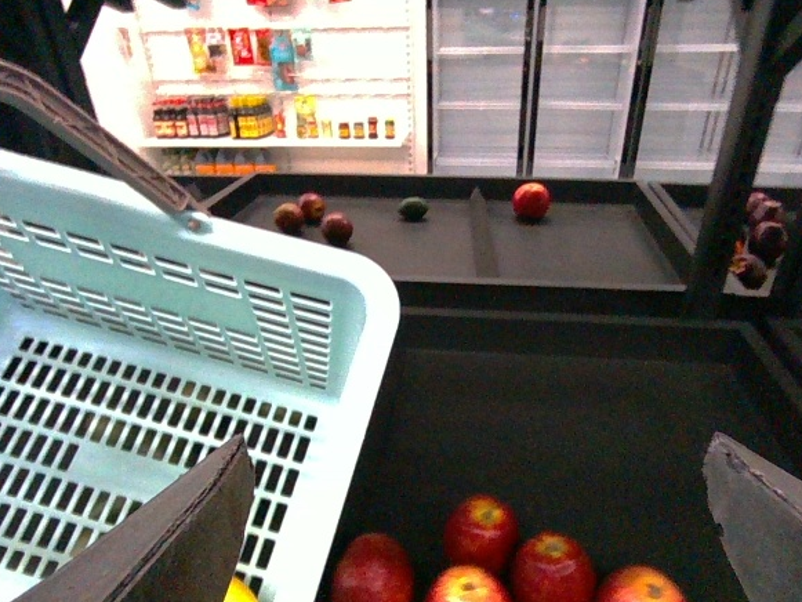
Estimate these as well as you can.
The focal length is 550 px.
Input: From fingertips to the basket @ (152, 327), what's the distance?
Output: 0.405 metres
